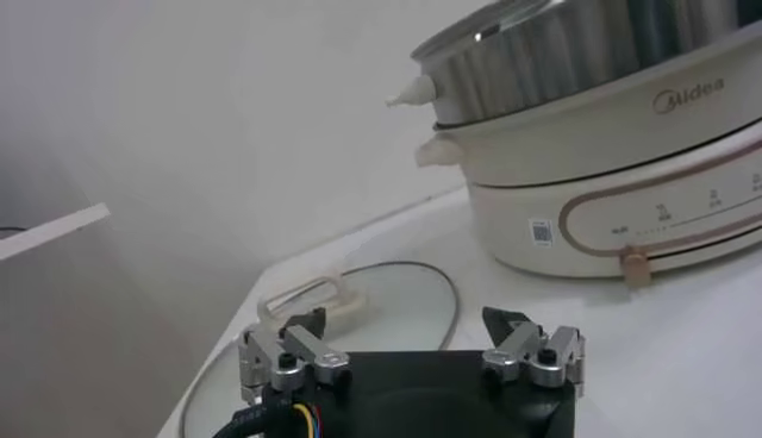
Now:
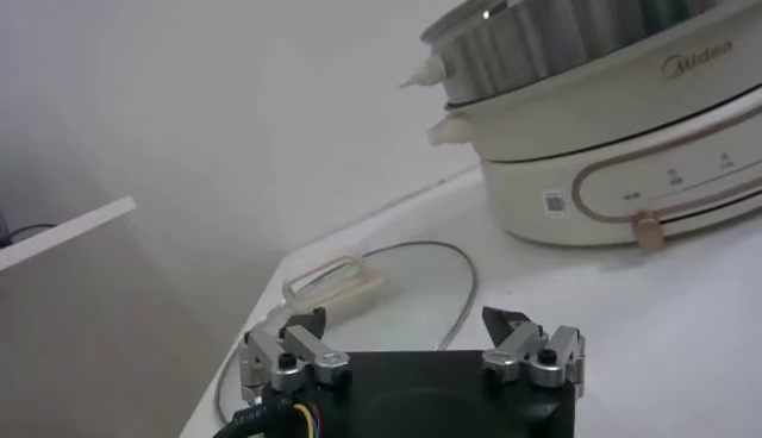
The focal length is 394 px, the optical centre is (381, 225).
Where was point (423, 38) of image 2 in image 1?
[413, 56]
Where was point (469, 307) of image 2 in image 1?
[452, 333]
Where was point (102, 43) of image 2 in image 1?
[85, 42]
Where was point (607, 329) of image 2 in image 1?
[592, 369]
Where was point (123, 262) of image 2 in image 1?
[95, 268]
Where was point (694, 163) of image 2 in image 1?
[684, 200]
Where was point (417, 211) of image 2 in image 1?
[402, 229]
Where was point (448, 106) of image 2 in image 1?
[436, 126]
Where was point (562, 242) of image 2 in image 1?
[548, 272]
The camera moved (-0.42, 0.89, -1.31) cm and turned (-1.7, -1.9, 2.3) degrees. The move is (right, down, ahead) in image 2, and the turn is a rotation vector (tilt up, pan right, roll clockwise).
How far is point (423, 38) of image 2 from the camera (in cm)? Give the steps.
Same point in image 1: (413, 56)
Lens distortion: small
Corrected for the turn = (413, 56) rotated by (1.7, 1.9, -2.3) degrees = (420, 40)
Disparity in x = 420 - 423 = -3 px, too small to triangulate
Depth by eye ≈ 37.1 cm
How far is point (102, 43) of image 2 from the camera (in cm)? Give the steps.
Same point in image 1: (85, 42)
Lens distortion: small
Corrected for the turn = (85, 42) rotated by (1.7, 1.9, -2.3) degrees = (94, 44)
Disparity in x = 94 - 102 = -8 px, too small to triangulate
Depth by eye ≈ 65.9 cm
